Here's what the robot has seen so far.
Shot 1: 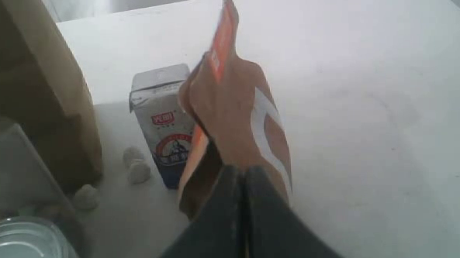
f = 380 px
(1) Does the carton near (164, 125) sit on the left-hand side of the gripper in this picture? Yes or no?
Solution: yes
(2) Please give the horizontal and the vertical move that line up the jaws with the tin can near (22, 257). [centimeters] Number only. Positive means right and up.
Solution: [-9.8, -5.7]
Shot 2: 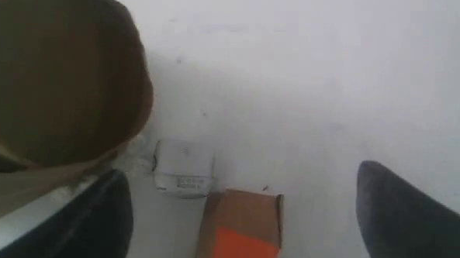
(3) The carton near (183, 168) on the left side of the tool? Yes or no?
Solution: yes
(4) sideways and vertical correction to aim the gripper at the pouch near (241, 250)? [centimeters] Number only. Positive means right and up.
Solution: [0.4, -12.0]
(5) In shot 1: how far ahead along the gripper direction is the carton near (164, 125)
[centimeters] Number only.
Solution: 17.6
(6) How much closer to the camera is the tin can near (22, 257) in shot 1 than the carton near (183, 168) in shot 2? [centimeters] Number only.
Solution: 13.2
